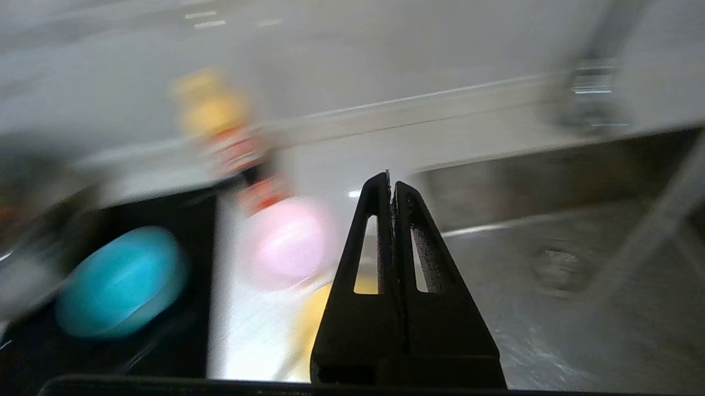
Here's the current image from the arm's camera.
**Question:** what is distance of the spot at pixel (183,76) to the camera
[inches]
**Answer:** 22.1 in.

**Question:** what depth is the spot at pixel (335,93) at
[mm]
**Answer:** 615 mm.

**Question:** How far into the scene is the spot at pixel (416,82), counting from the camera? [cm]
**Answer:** 60.7 cm.

